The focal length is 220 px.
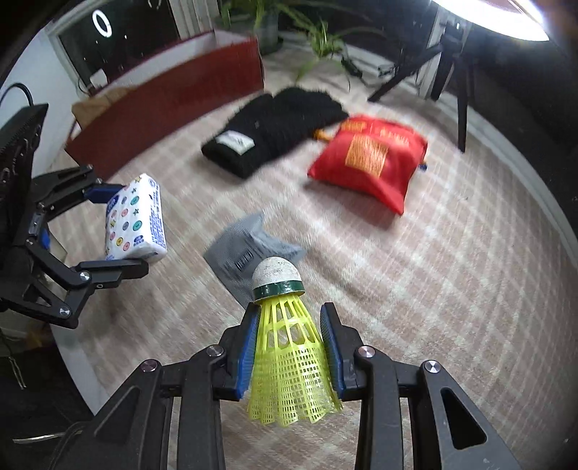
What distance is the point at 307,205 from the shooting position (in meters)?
0.218

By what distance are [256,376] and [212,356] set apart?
0.027m

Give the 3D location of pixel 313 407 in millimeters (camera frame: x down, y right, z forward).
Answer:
(63, 10, 73)

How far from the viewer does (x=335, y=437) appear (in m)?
0.142

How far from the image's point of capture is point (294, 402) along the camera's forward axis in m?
0.075

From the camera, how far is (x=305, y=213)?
0.216m

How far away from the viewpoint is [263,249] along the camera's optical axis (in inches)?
7.50

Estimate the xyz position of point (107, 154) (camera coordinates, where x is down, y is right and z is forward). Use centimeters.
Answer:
(-13.2, -24.7, 20.9)

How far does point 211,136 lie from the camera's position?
0.255 meters

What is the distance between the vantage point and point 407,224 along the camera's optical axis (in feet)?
0.682

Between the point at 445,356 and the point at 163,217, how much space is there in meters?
0.334

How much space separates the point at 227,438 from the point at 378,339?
0.548ft

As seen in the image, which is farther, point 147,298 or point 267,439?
point 147,298

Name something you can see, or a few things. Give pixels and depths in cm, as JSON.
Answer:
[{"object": "yellow shuttlecock", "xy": [289, 347], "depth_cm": 9.0}]

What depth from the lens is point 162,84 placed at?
188mm

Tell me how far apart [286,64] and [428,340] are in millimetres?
518

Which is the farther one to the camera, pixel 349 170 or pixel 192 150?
pixel 192 150

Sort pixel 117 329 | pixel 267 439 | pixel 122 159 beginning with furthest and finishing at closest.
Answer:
pixel 122 159, pixel 117 329, pixel 267 439
